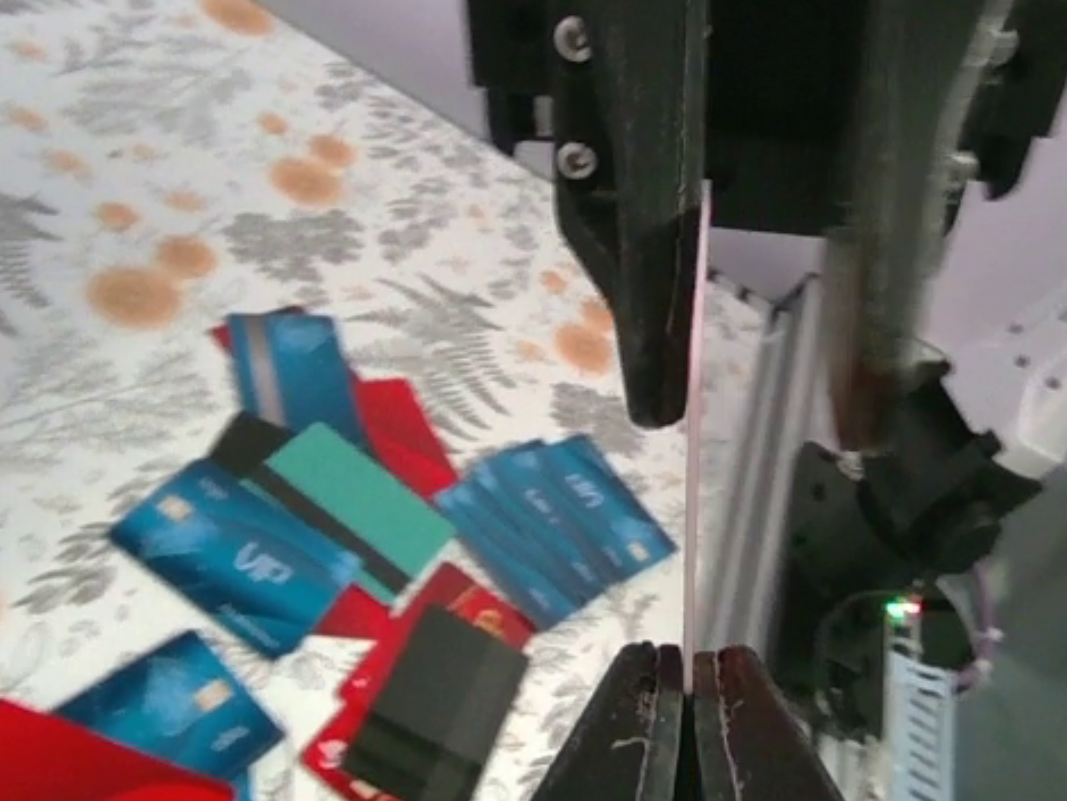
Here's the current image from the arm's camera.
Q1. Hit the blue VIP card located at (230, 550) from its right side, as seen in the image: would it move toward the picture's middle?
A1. no

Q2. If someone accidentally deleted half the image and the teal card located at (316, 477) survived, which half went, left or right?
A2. right

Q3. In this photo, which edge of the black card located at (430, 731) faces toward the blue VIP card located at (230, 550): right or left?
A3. left

